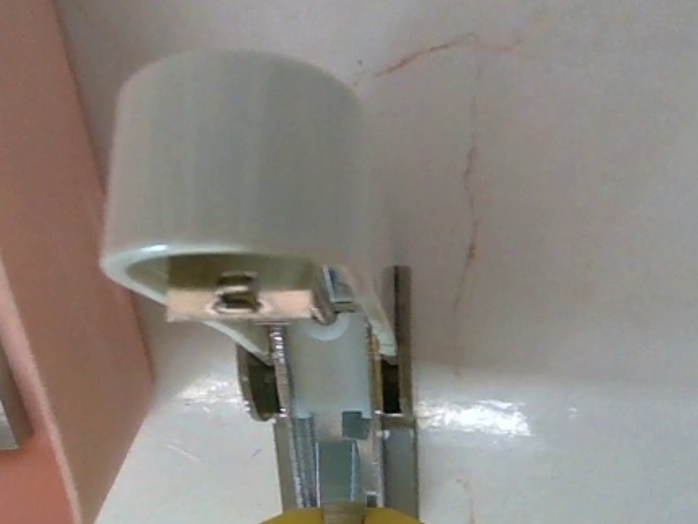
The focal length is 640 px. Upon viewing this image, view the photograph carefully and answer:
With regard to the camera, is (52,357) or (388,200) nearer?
(52,357)

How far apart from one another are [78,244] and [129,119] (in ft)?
0.17

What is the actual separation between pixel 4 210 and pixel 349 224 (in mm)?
47

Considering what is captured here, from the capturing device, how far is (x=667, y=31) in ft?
0.34

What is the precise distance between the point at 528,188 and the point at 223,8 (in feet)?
0.20

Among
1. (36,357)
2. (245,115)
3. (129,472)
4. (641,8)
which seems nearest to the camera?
(245,115)

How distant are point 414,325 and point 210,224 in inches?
2.85

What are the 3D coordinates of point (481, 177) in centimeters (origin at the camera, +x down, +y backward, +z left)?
(-1.4, -11.1, -2.3)

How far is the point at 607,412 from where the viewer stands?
12.0 cm

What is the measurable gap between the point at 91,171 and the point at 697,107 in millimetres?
102

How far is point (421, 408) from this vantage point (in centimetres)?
12.3

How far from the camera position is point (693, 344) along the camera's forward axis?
115 millimetres

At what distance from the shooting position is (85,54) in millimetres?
112

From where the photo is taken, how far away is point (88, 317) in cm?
9.8

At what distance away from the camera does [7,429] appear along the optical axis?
12.6cm

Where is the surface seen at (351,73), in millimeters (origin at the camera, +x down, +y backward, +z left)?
(-31, -109, 0)

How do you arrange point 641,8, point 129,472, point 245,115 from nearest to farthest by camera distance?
point 245,115
point 641,8
point 129,472

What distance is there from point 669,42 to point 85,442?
0.11m

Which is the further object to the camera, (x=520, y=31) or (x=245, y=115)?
(x=520, y=31)

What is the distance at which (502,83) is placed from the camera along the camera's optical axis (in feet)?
0.35

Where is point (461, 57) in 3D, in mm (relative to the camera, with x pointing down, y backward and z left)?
(-33, -107, -18)

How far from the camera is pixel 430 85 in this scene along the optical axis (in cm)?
10.8
